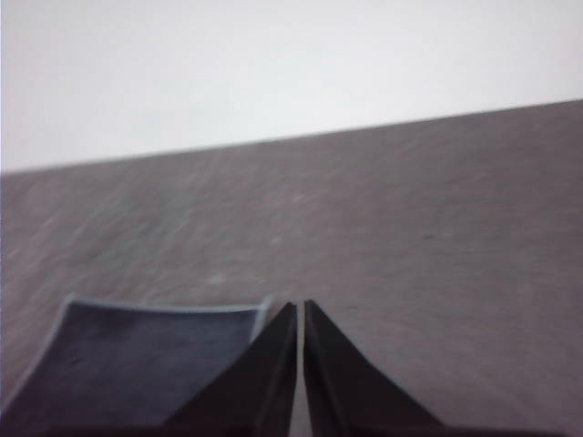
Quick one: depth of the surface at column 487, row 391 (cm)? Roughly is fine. It's about 33 cm away.
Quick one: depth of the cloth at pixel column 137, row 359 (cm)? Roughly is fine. It's about 43 cm away.
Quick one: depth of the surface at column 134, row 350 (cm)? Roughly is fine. It's about 44 cm away.
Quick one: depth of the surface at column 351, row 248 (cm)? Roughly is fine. It's about 49 cm away.
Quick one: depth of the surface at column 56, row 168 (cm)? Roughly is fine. It's about 84 cm away.
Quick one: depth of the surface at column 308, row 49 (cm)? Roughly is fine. It's about 65 cm away.
